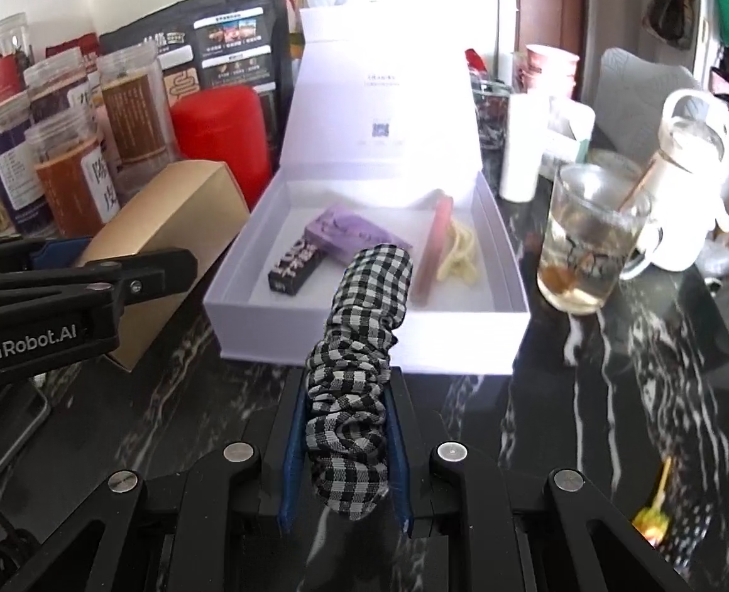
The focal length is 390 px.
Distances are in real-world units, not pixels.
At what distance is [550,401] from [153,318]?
25.3cm

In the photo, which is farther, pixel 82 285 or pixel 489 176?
pixel 489 176

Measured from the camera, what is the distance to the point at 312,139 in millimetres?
411

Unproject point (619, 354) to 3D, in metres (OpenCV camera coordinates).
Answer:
(0.214, 0.051, 0.270)

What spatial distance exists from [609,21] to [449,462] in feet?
12.095

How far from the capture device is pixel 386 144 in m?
0.401

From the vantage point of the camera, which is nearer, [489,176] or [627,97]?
[489,176]

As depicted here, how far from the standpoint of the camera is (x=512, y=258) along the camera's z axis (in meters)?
0.275

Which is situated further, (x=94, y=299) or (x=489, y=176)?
(x=489, y=176)

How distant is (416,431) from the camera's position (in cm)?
8.7

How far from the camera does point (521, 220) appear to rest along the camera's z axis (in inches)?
16.44

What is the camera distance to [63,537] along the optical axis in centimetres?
4.3

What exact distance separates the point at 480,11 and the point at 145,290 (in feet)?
3.590

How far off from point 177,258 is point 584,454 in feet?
0.870

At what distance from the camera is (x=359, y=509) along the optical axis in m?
0.099

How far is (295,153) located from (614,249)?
336 mm

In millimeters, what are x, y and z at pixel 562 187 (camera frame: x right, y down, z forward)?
(151, -80, 258)

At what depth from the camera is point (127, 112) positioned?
0.253 m

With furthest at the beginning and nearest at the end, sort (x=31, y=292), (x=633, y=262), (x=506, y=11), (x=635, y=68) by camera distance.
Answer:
(x=506, y=11) > (x=635, y=68) > (x=633, y=262) > (x=31, y=292)

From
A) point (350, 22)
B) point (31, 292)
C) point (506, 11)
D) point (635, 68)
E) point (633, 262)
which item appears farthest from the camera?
point (506, 11)

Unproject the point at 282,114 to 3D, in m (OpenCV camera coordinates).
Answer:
(-0.103, -0.230, 0.446)

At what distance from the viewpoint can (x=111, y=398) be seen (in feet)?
0.830

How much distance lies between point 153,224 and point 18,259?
0.233 feet
